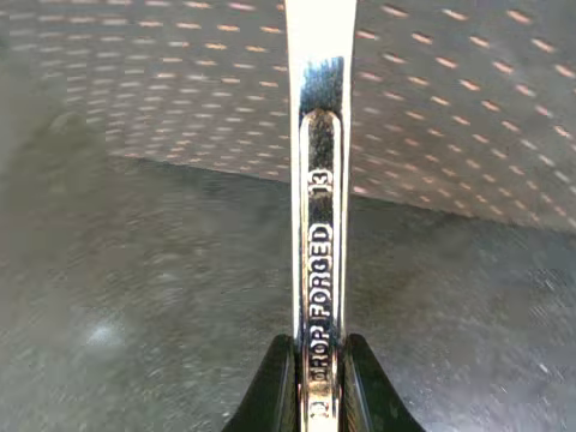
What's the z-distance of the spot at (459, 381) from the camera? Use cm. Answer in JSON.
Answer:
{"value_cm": 26.7}
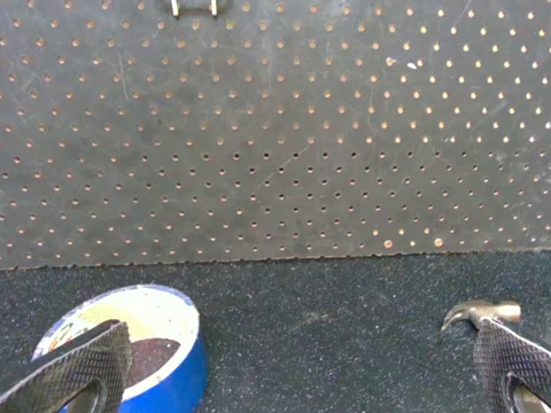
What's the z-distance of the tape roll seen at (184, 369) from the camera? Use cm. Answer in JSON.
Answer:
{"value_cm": 21.9}
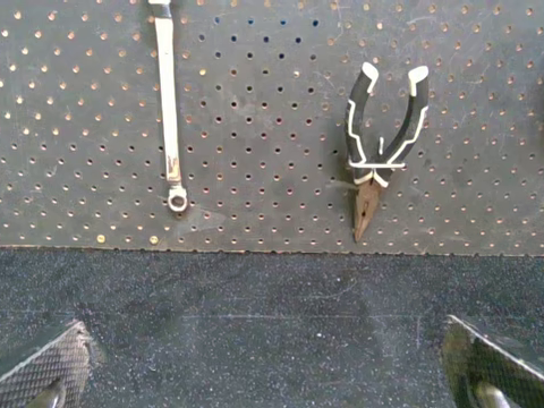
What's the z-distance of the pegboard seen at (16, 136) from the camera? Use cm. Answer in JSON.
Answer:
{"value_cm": 31.7}
